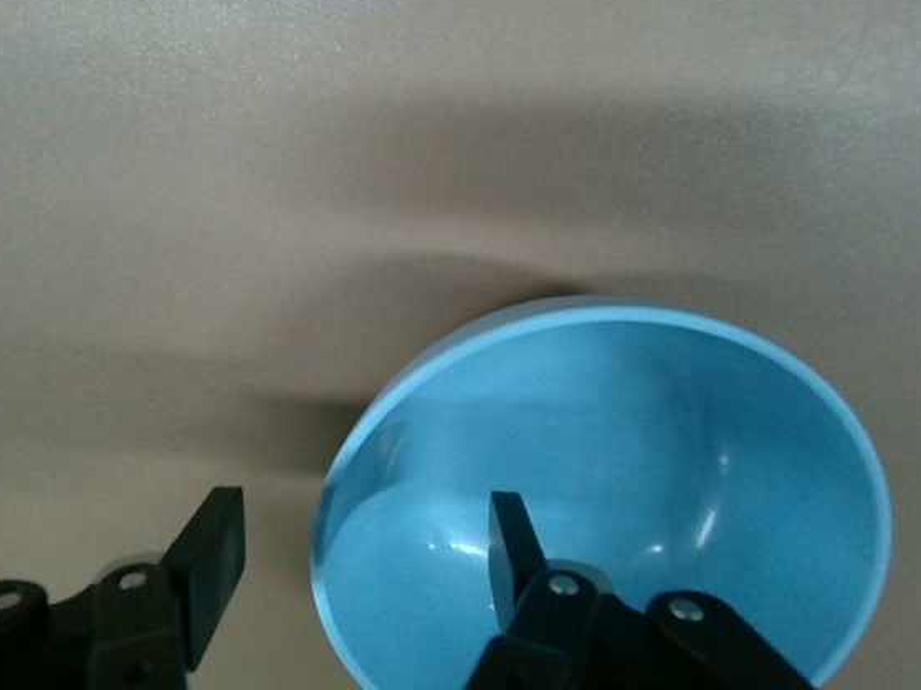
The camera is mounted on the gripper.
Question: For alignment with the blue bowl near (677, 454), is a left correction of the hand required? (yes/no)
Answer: no

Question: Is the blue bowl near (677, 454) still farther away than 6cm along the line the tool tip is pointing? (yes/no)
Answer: no

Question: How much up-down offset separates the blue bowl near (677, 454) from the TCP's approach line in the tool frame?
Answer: up by 1.3cm

